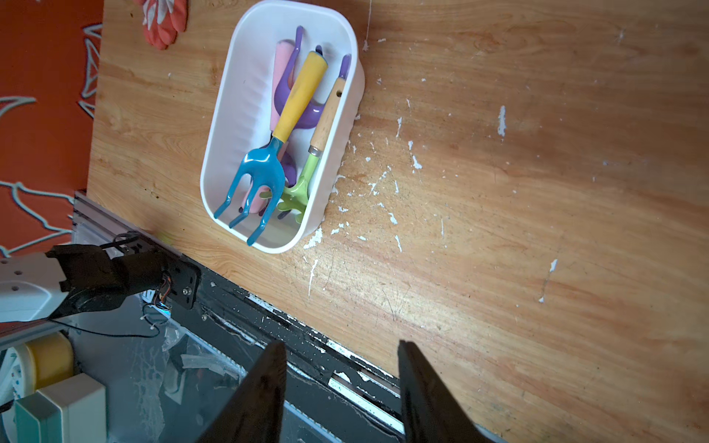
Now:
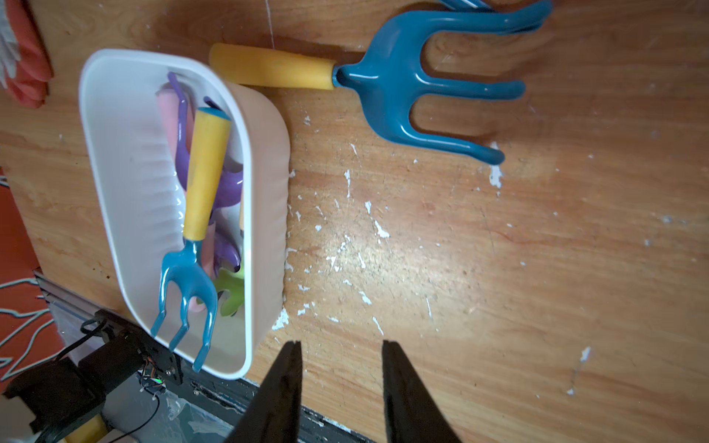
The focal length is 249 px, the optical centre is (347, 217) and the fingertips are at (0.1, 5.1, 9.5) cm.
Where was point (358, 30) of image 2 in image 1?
[427, 29]
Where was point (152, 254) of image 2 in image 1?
[229, 159]
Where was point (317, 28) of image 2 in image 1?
[400, 25]
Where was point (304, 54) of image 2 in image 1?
[387, 39]
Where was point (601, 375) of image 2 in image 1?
[564, 283]
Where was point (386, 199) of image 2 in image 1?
[424, 140]
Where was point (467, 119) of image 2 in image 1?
[487, 90]
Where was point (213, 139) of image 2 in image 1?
[315, 74]
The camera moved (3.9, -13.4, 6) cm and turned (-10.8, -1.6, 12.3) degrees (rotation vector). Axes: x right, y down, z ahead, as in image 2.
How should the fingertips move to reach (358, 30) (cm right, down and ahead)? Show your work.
Same point in image 1: (427, 29)
Lens distortion: small, but non-square pixels can throw off triangulation
Depth by eye ~ 16.6 cm
Right of the camera ~ 0.7 cm
Down from the camera ~ -11.7 cm
Offset = (right, down, depth) - fingertips = (0.7, -11.7, 16.6) - (0.1, 5.1, 9.5) = (0.6, -16.8, 7.1) cm
Between the fingers? no
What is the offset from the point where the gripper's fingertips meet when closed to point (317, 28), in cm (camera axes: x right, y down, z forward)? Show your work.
Same point in image 1: (400, 25)
Lens distortion: small, but non-square pixels can throw off triangulation
Depth by eye ~ 17.5 cm
Right of the camera ~ -2.1 cm
Down from the camera ~ -12.4 cm
Offset = (right, down, depth) - fingertips = (-2.1, -12.4, 17.5) - (0.1, 5.1, 9.5) = (-2.2, -17.5, 8.0) cm
Between the fingers? no
